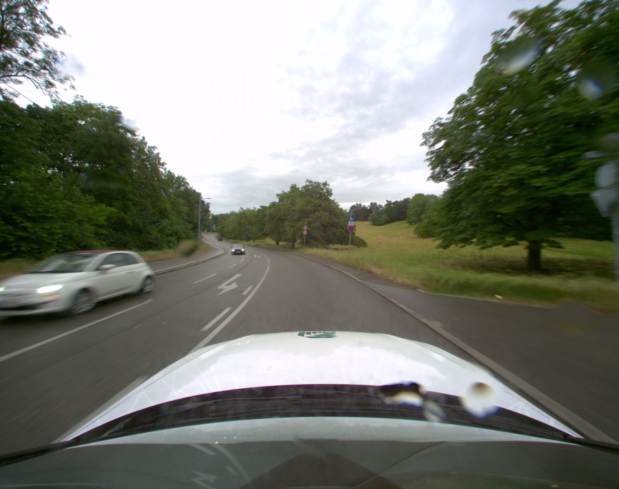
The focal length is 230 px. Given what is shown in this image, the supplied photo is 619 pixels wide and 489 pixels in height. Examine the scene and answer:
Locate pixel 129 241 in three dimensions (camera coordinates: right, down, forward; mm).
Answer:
(-18038, -120, 22680)

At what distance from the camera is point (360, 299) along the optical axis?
6274mm

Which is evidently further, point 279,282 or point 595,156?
point 279,282

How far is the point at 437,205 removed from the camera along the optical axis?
14.2m

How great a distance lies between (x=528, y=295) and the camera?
19.9ft

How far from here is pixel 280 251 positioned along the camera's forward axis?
3746cm

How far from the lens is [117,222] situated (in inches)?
893

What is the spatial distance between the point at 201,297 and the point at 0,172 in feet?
63.1

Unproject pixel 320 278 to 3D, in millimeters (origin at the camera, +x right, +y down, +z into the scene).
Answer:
(288, 1510, 10113)

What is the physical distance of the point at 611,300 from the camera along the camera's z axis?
17.1 feet

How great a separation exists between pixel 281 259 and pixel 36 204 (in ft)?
52.0

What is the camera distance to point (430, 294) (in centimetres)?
679

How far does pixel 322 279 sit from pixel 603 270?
47.2 feet

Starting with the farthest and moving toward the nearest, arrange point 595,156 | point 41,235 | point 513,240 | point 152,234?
point 152,234
point 41,235
point 513,240
point 595,156

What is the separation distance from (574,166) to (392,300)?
8277mm

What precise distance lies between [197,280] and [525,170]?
45.0ft

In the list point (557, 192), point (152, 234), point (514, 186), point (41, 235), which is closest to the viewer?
point (557, 192)

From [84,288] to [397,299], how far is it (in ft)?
26.3

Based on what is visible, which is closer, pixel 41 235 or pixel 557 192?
pixel 557 192

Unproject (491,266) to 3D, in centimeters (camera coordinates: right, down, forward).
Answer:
(1069, 140, 1397)

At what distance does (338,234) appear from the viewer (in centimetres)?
3564

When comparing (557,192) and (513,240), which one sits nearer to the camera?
(557,192)

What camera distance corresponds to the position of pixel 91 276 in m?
5.91
